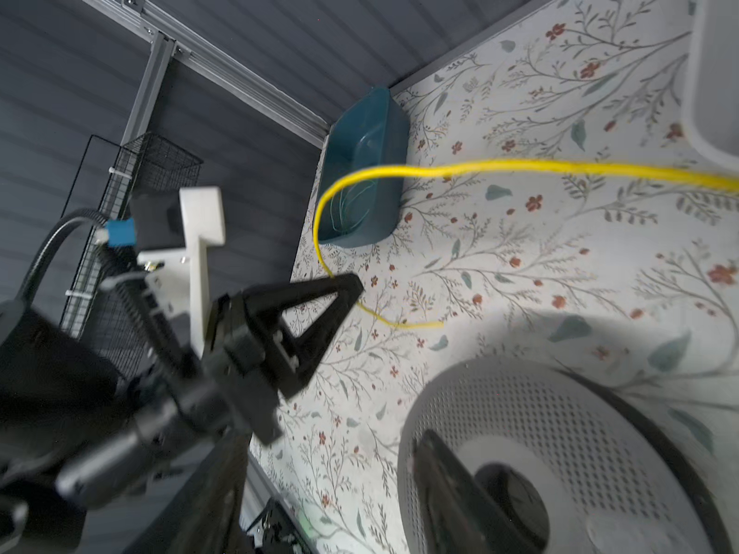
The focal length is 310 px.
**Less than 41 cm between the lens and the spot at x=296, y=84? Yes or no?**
no

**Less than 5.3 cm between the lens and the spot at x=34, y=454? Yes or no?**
no

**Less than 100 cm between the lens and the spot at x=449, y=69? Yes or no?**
yes

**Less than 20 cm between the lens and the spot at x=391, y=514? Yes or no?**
no

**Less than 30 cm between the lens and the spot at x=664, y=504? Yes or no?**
yes

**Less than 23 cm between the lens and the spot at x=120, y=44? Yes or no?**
no

